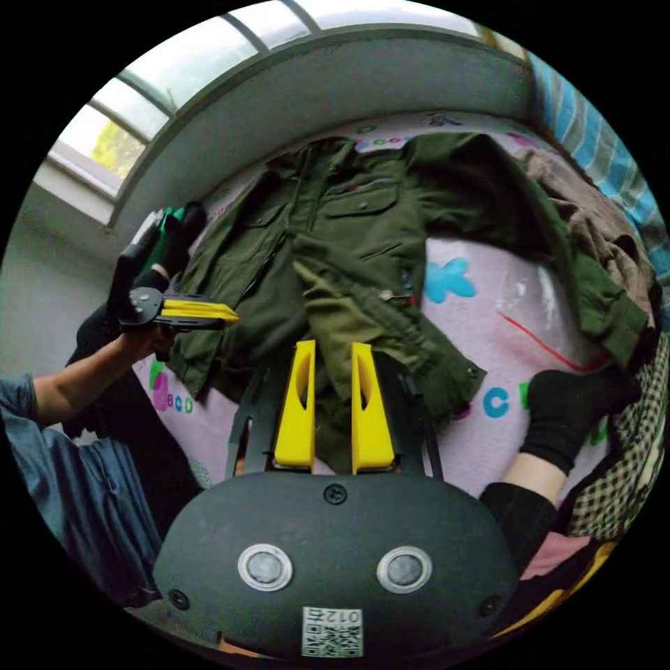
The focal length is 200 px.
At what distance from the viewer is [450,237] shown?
0.277 m

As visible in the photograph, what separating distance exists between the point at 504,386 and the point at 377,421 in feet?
0.819

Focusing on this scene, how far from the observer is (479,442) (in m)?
0.194

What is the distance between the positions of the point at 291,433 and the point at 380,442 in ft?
0.104

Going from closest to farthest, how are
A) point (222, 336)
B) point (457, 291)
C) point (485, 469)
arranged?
point (485, 469) < point (457, 291) < point (222, 336)

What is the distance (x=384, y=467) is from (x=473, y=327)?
0.841 ft

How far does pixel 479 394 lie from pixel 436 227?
0.282 meters

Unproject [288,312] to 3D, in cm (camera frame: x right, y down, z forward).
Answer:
(-8.1, -4.6, 31.6)

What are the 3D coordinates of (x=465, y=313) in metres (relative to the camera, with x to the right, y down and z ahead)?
(0.184, -0.037, 0.243)

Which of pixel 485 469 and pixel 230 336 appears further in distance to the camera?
pixel 230 336

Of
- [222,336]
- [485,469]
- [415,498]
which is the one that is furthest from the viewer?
[222,336]

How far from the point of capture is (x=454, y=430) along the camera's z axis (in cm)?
21.0

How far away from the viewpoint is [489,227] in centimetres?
23.5

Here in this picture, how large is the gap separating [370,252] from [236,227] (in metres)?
0.389

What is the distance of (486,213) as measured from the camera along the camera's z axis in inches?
9.05

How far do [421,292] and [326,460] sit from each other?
0.904 feet

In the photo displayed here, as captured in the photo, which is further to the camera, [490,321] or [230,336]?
[230,336]

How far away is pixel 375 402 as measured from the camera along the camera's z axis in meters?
0.077

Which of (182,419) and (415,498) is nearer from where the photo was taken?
(415,498)

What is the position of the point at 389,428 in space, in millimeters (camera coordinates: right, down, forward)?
(19, 33, 67)

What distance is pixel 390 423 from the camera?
0.069 metres

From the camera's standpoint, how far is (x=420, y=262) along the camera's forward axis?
0.883 ft

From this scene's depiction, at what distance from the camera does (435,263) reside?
276 mm
